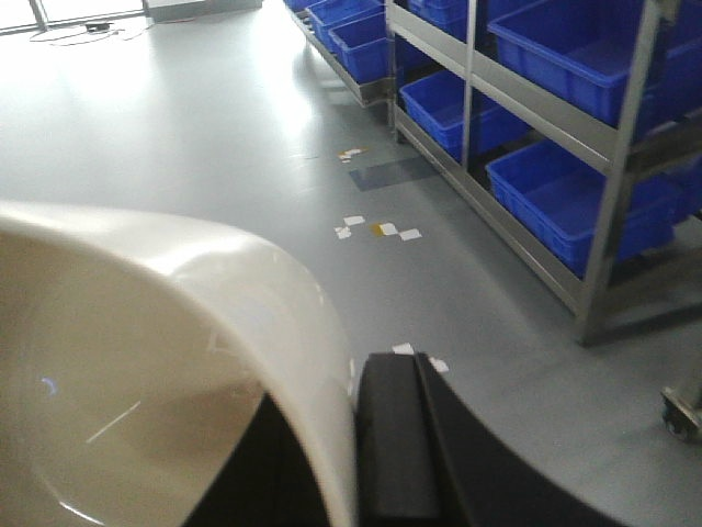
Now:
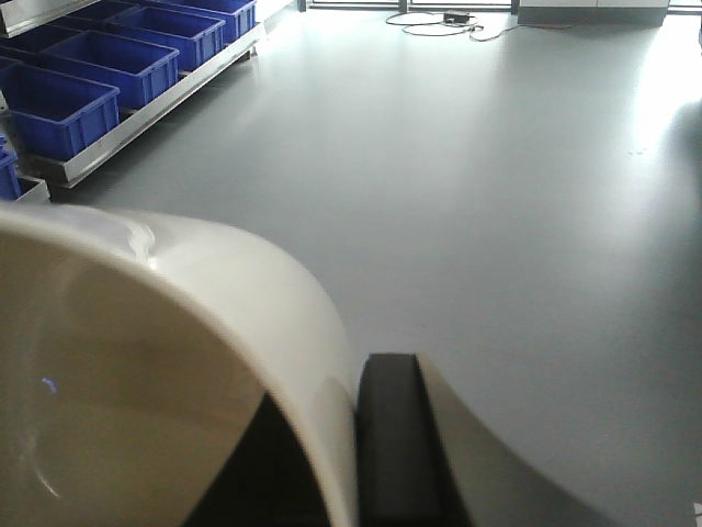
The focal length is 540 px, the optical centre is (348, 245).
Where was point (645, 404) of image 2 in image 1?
[501, 294]
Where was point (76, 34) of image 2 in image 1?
out of view
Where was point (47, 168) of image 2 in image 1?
out of view
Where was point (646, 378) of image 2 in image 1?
[500, 276]
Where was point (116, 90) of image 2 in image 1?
out of view
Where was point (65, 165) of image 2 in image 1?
out of view
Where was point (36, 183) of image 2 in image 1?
out of view
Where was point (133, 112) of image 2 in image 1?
out of view
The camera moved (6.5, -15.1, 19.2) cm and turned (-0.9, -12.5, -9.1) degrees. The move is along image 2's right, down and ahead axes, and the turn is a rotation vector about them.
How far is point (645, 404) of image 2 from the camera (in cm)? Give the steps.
In image 1: (501, 294)
Lens distortion: small
With the camera's turn undone = (501, 294) rotated by (0.9, 12.5, 9.1) degrees = (628, 325)
Parallax in y = 325 − 404 = -79 px
Pixels from centre = 325 − 245 = 80 px
Depth = (focal length × move down − pixels from centre × move ahead) ÷ parallax = (540 × (-15.1) − 80 × 19.2) ÷ (-79) = (-8154 − 1536) ÷ (-79) = -9690 ÷ (-79) = 122.7 cm
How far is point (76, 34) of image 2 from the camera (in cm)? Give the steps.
In image 1: out of view, so can't triangulate
Depth by eye ≈ 249.8 cm
